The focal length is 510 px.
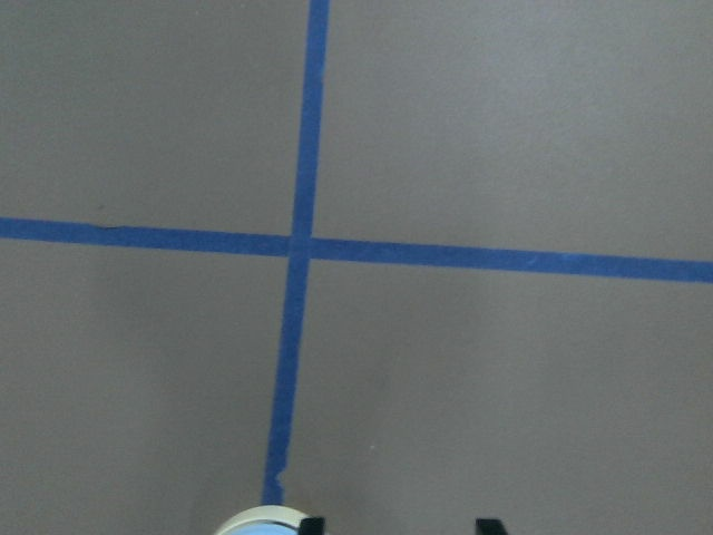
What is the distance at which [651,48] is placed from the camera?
0.810 ft

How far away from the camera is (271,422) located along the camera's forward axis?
9.16 inches

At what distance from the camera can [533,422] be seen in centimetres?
22.9

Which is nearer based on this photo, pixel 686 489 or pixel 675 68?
pixel 686 489

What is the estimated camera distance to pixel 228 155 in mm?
248

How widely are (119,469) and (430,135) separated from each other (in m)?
0.211

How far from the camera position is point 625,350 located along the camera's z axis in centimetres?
23.2

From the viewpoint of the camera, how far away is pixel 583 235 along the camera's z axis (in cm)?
23.8

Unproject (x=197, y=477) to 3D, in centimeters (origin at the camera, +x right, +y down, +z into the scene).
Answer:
(-7.1, 9.5, 23.1)

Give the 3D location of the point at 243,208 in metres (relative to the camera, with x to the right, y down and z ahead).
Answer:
(-0.054, -0.027, 0.244)

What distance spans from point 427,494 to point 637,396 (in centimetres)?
10.4

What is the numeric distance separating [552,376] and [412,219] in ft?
0.312

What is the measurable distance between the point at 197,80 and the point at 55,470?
194 mm

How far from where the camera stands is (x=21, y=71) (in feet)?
0.838

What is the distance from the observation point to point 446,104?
24.7 cm

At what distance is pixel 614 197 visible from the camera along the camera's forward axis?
0.240 meters

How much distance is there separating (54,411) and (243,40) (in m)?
0.198

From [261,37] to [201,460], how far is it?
20.3 centimetres

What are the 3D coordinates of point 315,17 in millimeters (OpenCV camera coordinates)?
(-20, -123, 254)

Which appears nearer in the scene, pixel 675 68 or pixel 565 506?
pixel 565 506
